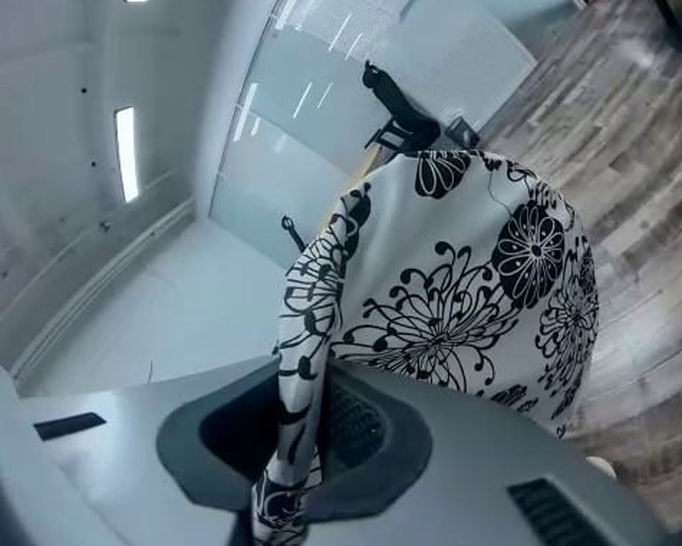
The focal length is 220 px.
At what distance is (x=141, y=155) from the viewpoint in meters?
2.053

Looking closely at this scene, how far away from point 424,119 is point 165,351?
13.174 feet

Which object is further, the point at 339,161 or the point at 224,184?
the point at 224,184

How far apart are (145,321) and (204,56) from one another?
3705 mm

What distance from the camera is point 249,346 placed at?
10.435ft

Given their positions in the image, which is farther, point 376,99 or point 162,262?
point 162,262

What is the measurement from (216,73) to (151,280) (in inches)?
124.73

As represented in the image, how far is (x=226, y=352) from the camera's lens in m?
2.932

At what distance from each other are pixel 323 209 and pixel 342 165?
0.686 m

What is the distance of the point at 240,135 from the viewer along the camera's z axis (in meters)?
2.310

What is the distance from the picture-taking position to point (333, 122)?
6.703 feet

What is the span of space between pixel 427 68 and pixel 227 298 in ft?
13.119

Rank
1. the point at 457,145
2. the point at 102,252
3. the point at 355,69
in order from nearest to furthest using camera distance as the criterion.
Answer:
the point at 355,69, the point at 457,145, the point at 102,252

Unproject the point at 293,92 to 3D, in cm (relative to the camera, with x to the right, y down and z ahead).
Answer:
(-44.3, -194.0, 185.1)

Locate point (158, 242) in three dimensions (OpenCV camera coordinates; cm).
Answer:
(-316.6, -48.5, 296.7)

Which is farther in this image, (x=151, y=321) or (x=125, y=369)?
(x=151, y=321)

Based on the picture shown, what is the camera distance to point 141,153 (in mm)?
2022

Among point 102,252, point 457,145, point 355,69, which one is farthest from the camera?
point 102,252

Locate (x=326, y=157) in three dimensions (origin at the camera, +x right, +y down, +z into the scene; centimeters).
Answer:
(-13.7, -135.9, 235.4)

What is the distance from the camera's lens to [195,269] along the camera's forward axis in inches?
125.03

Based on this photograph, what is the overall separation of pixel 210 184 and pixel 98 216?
1.843m

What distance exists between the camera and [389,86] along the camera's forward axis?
139.0 centimetres

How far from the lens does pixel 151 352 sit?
89.77 inches
